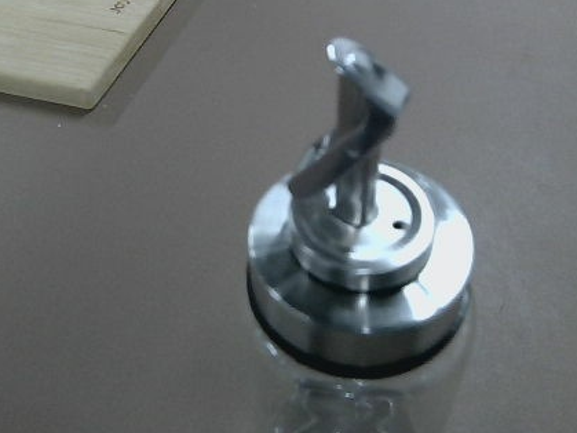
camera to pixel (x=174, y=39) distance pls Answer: Somewhere near 46.3 cm.
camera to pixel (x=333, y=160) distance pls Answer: Somewhere near 12.1 cm.
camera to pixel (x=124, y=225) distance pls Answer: Somewhere near 35.4 cm.
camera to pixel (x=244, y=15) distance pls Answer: Somewhere near 48.1 cm.
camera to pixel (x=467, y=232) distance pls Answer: Somewhere near 14.2 cm.
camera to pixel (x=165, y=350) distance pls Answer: Somewhere near 30.7 cm.
